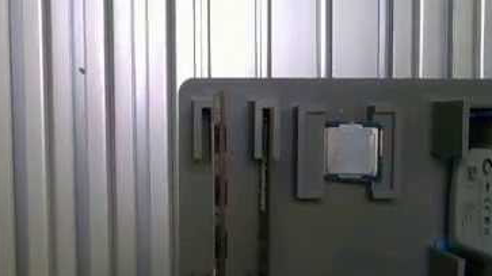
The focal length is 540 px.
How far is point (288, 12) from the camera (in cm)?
33.9
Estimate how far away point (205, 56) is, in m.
0.341
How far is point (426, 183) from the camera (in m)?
0.339
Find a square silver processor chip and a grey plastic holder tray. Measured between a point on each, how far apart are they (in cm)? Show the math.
Square silver processor chip: at (350, 153), depth ≈ 33.0 cm
Grey plastic holder tray: at (350, 244), depth ≈ 34.2 cm
Offset across the image ≈ 5.8 cm
Depth offset = 34.2 - 33.0 = 1.2 cm
Distance = sqrt(offset across the image^2 + depth offset^2) = sqrt(5.8^2 + 1.2^2) = 5.9 cm
